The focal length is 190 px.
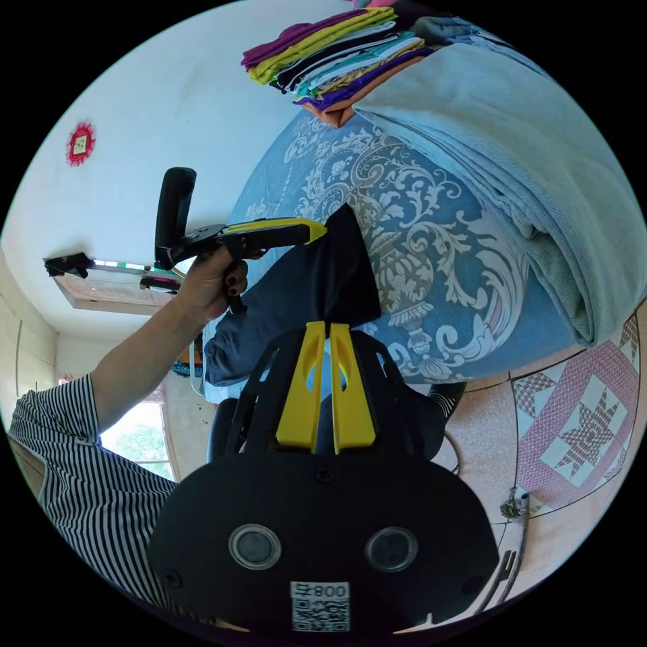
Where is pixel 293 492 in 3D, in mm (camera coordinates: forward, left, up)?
(40, 9, -44)

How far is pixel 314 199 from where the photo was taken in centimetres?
35.9

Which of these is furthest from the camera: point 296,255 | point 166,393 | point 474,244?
point 166,393

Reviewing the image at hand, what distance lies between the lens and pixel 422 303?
18.4 cm

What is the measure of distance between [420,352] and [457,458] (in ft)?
2.769

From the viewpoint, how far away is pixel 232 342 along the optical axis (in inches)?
26.03

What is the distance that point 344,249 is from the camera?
0.263 m

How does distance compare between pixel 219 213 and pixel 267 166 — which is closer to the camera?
pixel 267 166

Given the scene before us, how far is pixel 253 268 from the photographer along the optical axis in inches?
23.31

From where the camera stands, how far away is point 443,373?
7.34 inches

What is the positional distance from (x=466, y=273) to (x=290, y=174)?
593mm

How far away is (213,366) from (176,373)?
2.685 m

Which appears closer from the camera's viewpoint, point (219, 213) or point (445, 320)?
point (445, 320)

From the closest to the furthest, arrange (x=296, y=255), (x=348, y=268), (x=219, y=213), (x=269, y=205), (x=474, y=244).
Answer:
(x=474, y=244) < (x=348, y=268) < (x=296, y=255) < (x=269, y=205) < (x=219, y=213)

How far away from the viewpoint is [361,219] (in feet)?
0.849

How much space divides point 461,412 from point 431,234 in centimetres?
78.7

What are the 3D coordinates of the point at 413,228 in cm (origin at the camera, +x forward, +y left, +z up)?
(19.5, -10.5, 12.3)

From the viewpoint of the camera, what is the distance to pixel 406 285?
0.200 meters

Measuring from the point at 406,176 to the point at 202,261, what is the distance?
0.287m

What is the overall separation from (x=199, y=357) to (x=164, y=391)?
1.101 metres

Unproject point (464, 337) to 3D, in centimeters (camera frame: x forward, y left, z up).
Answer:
(15.6, -13.4, -0.7)

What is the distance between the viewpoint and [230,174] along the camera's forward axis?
765 millimetres

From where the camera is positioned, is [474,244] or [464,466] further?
[464,466]
